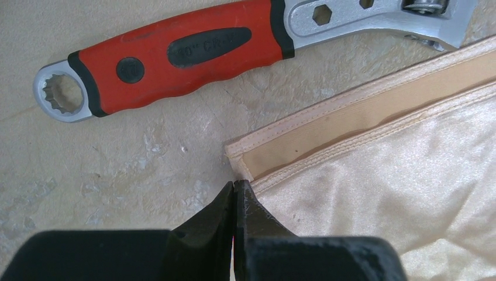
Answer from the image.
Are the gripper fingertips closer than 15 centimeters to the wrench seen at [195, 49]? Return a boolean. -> True
